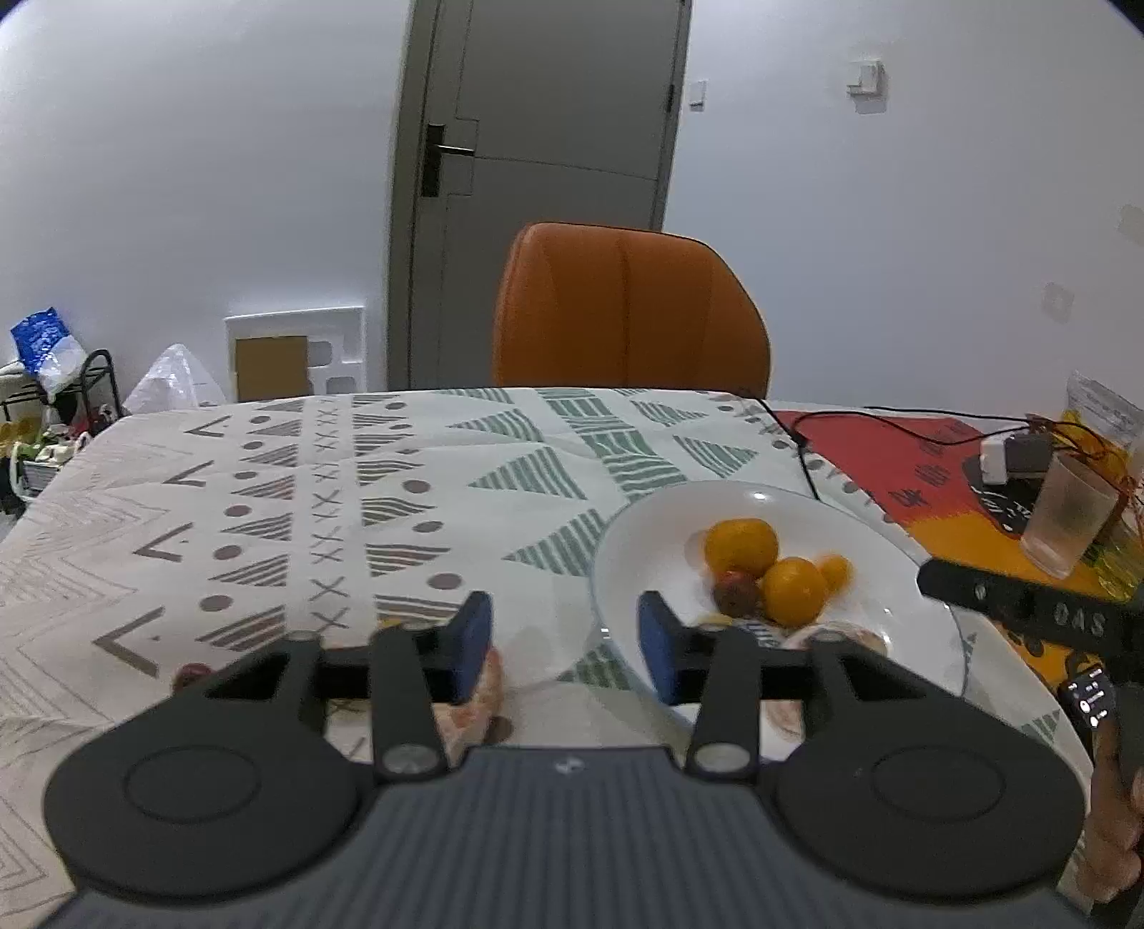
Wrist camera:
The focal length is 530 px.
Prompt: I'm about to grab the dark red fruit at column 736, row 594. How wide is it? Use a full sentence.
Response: The dark red fruit at column 736, row 594 measures 2.3 cm across.

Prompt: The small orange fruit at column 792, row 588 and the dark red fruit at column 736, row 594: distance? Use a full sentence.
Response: The real-world distance between the small orange fruit at column 792, row 588 and the dark red fruit at column 736, row 594 is approximately 3.0 cm.

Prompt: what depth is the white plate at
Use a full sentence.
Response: The distance between the lens and the white plate is 29.0 cm.

